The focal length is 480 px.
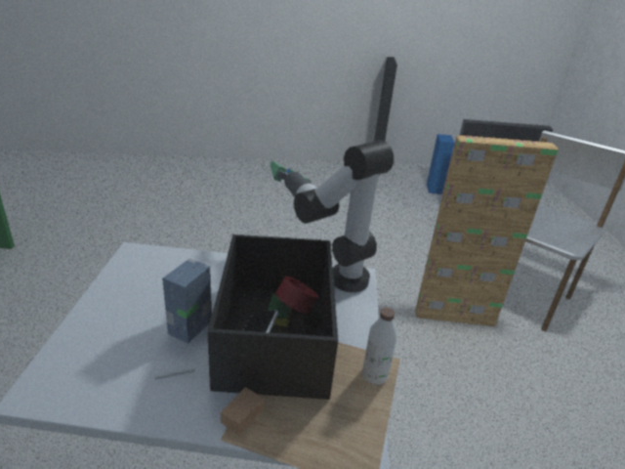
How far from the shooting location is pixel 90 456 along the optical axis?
1.697 m

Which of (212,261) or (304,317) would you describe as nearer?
(304,317)

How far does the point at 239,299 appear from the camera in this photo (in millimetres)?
1306

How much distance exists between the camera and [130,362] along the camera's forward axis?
3.554 ft

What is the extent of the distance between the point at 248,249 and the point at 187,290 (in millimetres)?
250

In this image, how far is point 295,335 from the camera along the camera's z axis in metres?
0.961

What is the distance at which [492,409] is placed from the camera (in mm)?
2065

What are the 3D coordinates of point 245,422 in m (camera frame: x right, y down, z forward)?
(-0.132, 0.373, 0.953)

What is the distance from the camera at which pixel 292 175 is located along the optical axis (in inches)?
56.02

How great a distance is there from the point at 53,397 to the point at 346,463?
616 mm

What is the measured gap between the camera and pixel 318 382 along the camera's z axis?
40.14 inches

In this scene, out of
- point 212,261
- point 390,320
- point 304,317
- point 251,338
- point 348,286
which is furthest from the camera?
point 212,261

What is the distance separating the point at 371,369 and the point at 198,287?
434mm

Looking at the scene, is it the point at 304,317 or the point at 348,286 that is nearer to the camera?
the point at 304,317

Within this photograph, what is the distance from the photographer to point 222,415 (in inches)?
37.51

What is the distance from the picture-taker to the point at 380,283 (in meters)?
2.765

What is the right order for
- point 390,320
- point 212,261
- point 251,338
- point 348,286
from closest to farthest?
point 251,338 → point 390,320 → point 348,286 → point 212,261

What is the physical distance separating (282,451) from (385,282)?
1913mm

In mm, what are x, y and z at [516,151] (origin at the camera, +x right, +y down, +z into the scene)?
(835, -339, 2059)

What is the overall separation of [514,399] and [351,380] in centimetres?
133.6

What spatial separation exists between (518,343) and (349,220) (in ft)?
5.104

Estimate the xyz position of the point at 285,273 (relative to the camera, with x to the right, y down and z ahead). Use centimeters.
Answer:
(-7.4, 10.6, 132.8)
